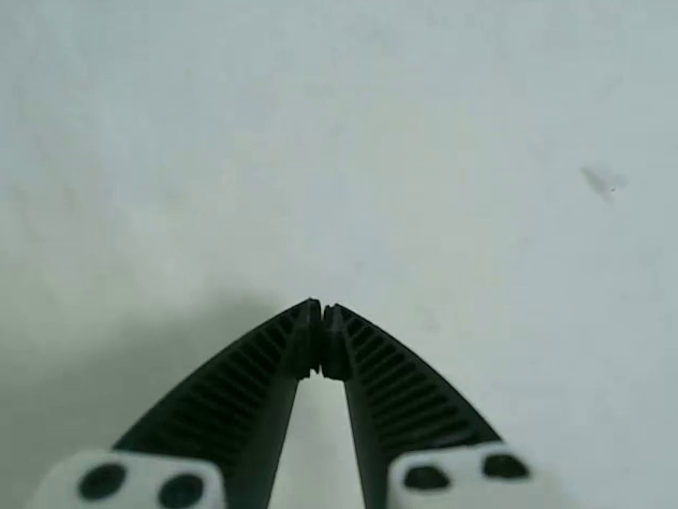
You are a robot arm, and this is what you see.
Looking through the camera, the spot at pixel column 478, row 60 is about 6.4 in away.
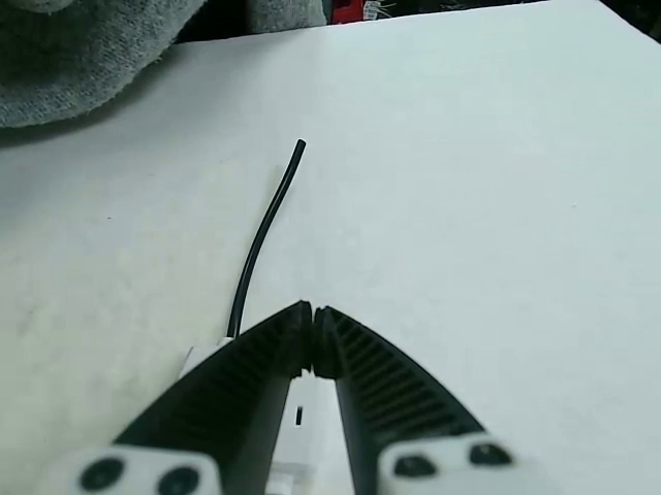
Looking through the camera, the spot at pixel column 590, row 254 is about 9.5 in away.
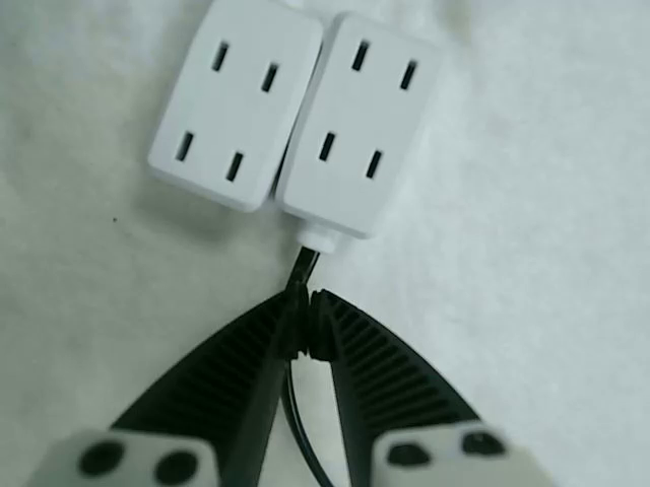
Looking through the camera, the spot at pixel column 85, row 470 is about 2.7 in away.
